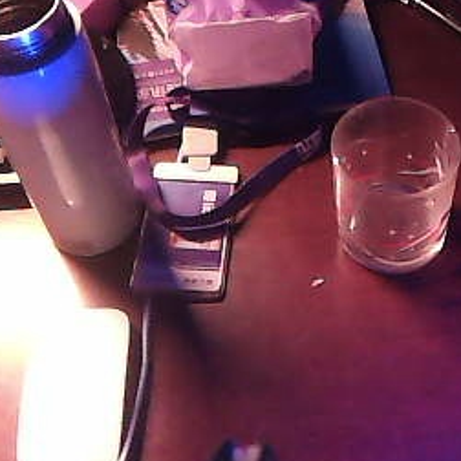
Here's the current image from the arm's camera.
> Suppose the tissue pack and the cup trade spots. Would the tissue pack then be the one farther left in the image?
1: no 2: yes
1
> If you spun the picture half a turn, which of the cup or the tissue pack would sit higher in the frame?
1: the cup 2: the tissue pack
1
> To push the tissue pack toward the cup, which side of the tissue pack does my hand go on, left or right, from the camera's view?
1: right 2: left
2
